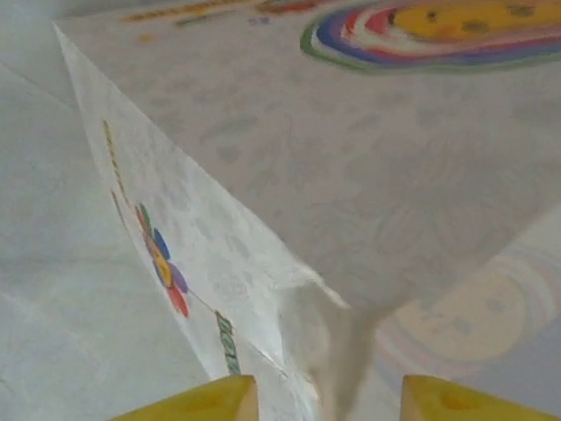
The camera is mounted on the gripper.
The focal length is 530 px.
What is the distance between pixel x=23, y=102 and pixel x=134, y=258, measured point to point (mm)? roughly 116 millimeters
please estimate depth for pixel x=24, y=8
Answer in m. The depth is 0.267 meters.
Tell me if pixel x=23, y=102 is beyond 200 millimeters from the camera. Yes.
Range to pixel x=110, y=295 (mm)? Pixel x=110, y=295 sits about 352 millimeters away.
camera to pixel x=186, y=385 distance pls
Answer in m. 0.414 meters or so.
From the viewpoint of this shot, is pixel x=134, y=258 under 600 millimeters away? Yes.
